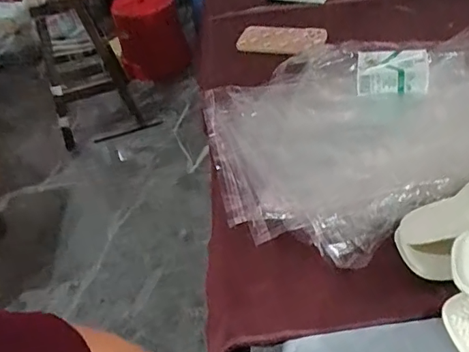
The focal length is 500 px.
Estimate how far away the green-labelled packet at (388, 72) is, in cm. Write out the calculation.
Opposite edges: (356, 73), (429, 71)
Real size ≈ 11.3 cm
Size in pixels = √((429 − 356)² + (73 − 71)²) = 73 px
Distance from the camera = focal length × real size ÷ size in pixels = 500 × 11.3 ÷ 73 = 77.4 cm
